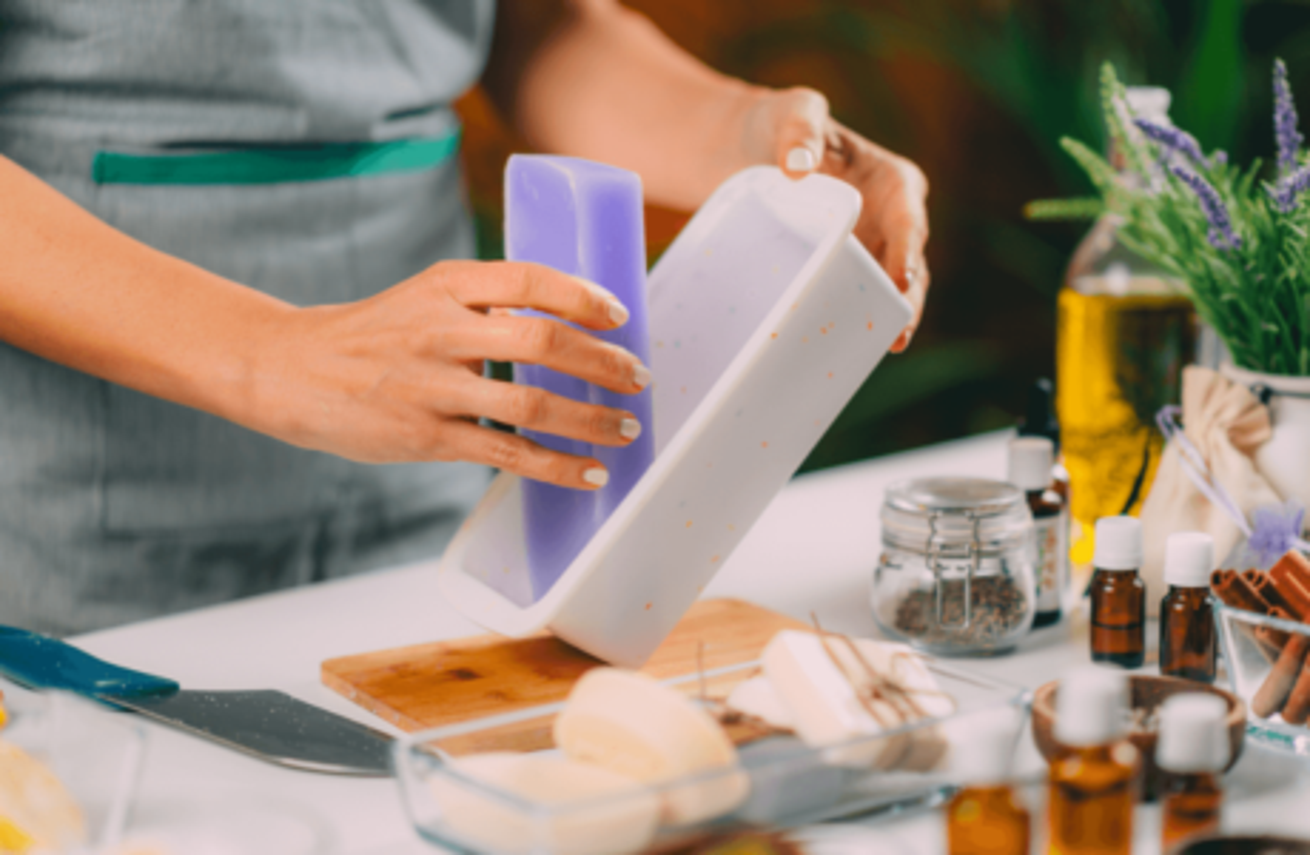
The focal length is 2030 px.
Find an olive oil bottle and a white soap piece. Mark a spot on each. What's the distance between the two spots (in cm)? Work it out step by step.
Olive oil bottle: pixel (1114, 369), depth ≈ 105.8 cm
White soap piece: pixel (653, 742), depth ≈ 70.0 cm
Gap across the image ≈ 27.8 cm
Depth gap = 105.8 - 70.0 = 35.8 cm
Total distance = √(gap across the image² + depth gap²) = √(27.8² + 35.8²) = 45.3 cm
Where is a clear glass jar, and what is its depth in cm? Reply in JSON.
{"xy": [955, 565], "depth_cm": 92.5}
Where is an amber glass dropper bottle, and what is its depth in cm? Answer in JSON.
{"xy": [1117, 594], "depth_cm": 91.6}
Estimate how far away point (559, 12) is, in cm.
128.5
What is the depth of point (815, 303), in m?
0.868
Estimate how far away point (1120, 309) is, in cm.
105.9
